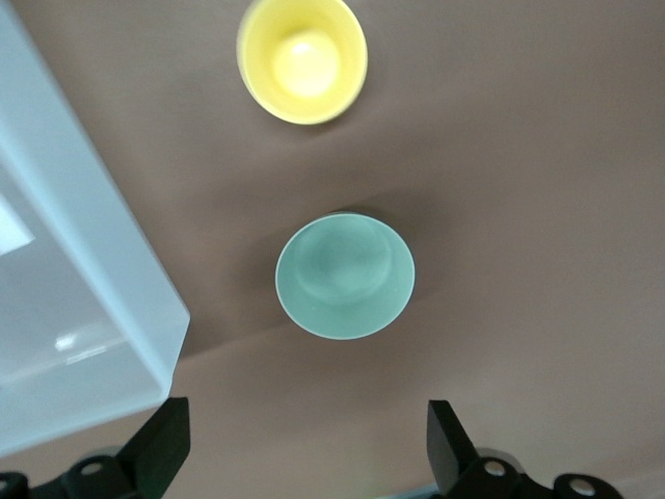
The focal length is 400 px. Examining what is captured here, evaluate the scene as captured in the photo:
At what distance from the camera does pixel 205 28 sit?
0.965ft

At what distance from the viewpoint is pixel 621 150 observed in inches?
13.81

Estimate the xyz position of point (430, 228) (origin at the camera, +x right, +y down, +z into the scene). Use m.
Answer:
(0.088, -0.024, 0.374)

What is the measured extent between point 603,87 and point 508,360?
280mm

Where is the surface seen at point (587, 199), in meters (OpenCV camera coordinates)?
(0.232, -0.051, 0.369)

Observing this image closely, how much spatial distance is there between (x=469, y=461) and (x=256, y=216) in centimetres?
28.4

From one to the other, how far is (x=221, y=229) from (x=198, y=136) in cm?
8.2

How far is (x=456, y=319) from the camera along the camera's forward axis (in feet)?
1.37

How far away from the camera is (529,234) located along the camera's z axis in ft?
1.25

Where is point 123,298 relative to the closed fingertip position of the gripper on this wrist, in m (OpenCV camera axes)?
(-0.144, -0.030, 0.126)

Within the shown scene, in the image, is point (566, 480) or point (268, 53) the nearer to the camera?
point (566, 480)

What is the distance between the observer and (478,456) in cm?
11.4

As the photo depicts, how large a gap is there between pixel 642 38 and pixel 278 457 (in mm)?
547

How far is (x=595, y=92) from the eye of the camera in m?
0.33

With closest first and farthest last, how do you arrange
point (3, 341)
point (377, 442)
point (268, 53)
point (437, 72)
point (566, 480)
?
1. point (566, 480)
2. point (268, 53)
3. point (437, 72)
4. point (3, 341)
5. point (377, 442)

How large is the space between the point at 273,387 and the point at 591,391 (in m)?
0.37

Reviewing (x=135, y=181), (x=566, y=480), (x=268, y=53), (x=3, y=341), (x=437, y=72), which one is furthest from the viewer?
(x=3, y=341)

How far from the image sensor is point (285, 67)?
0.30m

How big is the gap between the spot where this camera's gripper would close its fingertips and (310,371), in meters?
0.28

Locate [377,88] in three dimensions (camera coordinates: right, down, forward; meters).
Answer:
(0.033, -0.131, 0.319)

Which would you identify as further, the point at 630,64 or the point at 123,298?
the point at 630,64

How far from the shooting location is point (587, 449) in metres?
0.51

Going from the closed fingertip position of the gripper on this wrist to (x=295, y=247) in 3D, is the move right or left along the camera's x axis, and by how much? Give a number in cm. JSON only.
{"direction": "left", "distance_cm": 2.6}

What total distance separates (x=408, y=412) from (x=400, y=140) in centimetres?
30.9

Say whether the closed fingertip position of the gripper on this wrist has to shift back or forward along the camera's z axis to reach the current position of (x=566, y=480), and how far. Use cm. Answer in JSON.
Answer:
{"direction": "back", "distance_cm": 6.7}

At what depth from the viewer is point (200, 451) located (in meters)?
0.47

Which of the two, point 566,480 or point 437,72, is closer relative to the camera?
point 566,480
